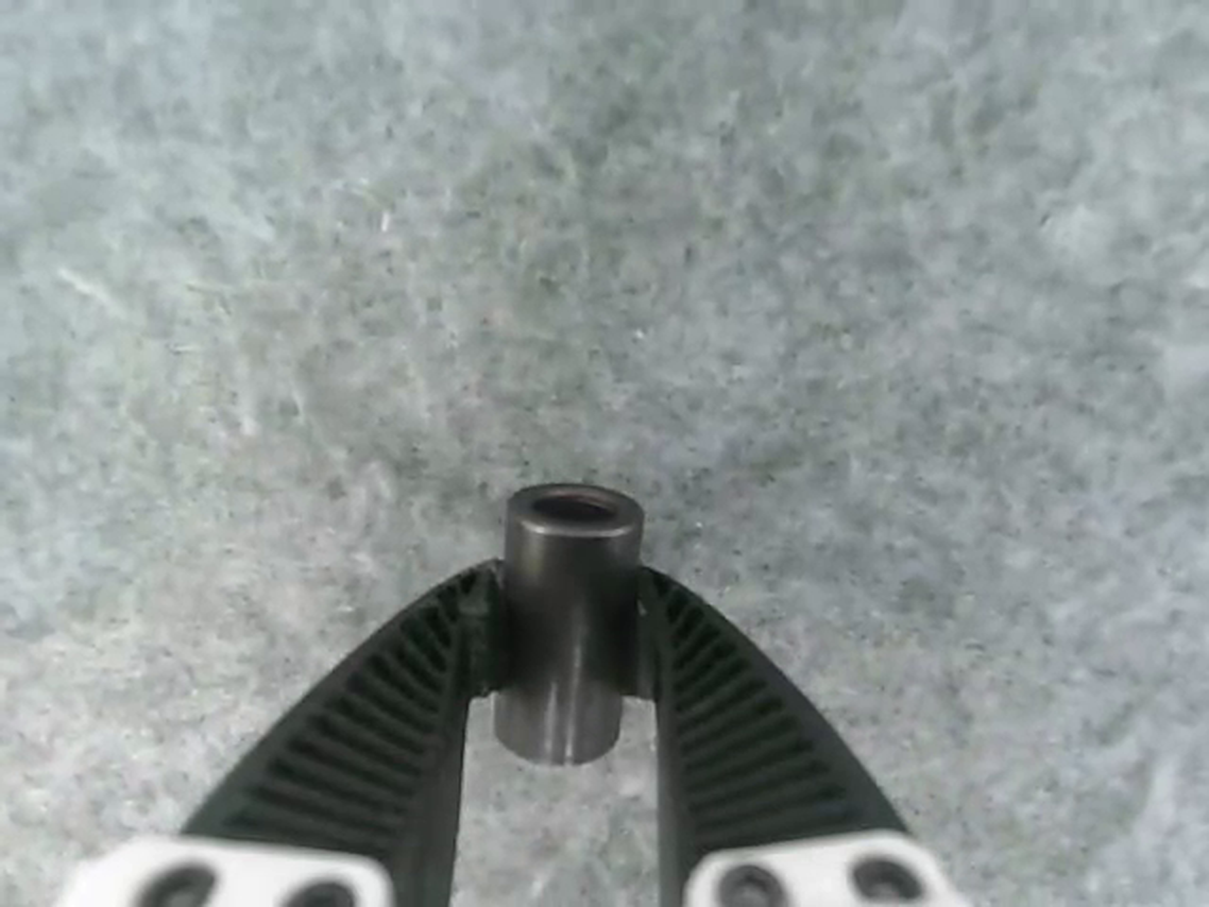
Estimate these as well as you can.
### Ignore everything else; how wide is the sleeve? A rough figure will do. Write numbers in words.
two centimetres

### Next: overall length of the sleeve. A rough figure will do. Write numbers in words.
four centimetres

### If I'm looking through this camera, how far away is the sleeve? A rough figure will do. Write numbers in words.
eleven centimetres

